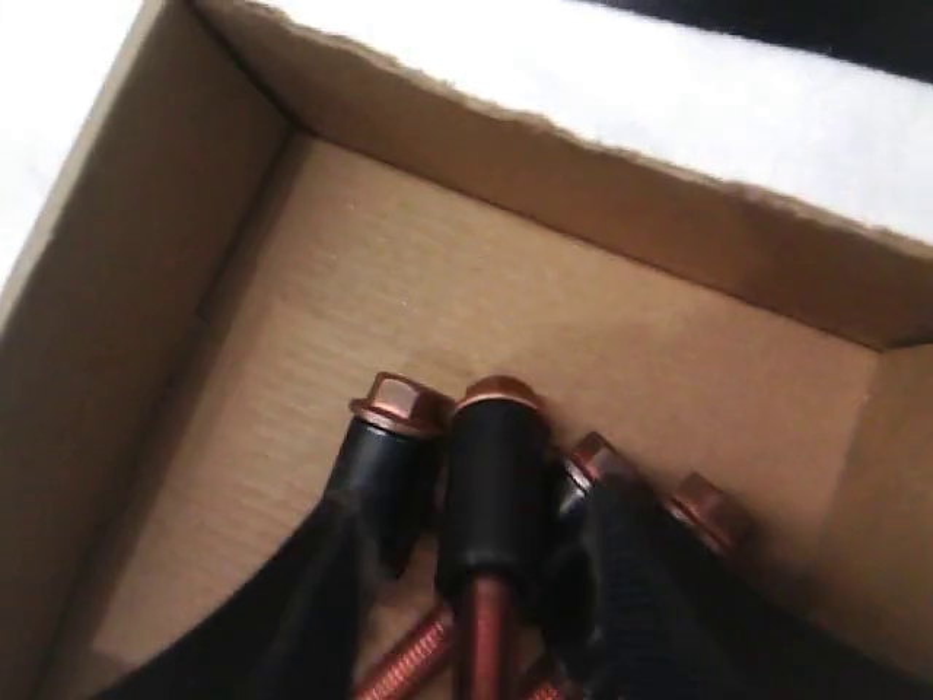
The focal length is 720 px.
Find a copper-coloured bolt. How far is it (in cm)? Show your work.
Location: (400, 404)
Edges: (369, 392), (445, 423)
Apparent size = sqrt((445 - 369)**2 + (423 - 392)**2) = 82 px
True size ~ 1.6 cm
Distance = focal length * true size / apparent size = 720 * 1.6 / 82 = 14.0 cm
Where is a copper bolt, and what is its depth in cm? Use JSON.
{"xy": [419, 662], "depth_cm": 12.3}
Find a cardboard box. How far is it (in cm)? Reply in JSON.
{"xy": [283, 218], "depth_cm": 15.2}
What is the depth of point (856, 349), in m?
0.14
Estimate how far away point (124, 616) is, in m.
0.15
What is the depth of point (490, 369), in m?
0.14
